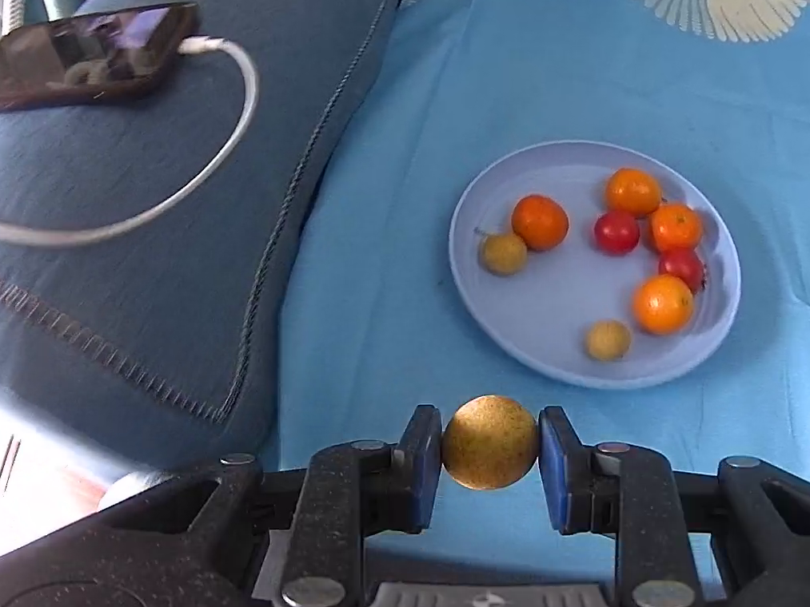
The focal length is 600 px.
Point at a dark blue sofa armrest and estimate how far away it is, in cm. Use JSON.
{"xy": [169, 289], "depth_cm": 25.0}
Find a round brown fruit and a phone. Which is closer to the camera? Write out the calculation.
Round brown fruit: at (492, 442), depth ≈ 12.9 cm
Phone: at (82, 59), depth ≈ 24.9 cm
Depths: 12.9 < 24.9
Answer: round brown fruit
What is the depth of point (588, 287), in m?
0.381
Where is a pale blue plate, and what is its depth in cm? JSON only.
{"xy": [478, 199], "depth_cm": 39.8}
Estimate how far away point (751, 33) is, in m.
0.561
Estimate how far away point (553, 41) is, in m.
0.526
